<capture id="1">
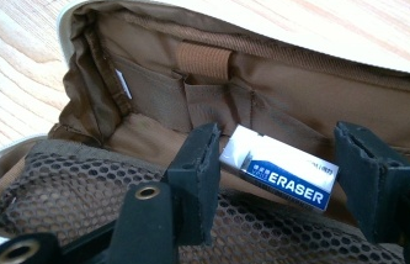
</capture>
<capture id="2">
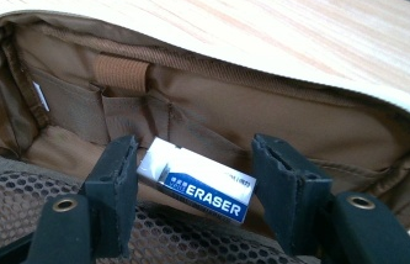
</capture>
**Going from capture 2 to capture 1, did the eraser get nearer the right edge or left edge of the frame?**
Right edge

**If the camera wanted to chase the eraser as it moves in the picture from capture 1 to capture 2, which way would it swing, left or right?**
Left

